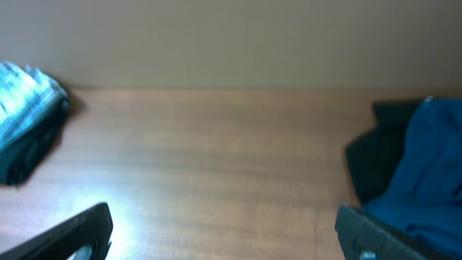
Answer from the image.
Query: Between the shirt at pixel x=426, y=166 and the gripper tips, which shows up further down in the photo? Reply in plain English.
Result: In the photo, the gripper tips appear further down.
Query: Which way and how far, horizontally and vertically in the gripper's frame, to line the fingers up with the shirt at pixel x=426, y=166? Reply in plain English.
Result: Aligning the claw with the shirt at pixel x=426, y=166 in the gripper's own frame takes 31.5cm to the right and 13.7cm down.
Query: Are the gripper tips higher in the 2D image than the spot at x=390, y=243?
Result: Yes.
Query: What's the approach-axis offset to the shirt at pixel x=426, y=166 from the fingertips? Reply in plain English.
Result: Measured along the approach axis, the fingertips are short of the shirt at pixel x=426, y=166 by 24.4cm.
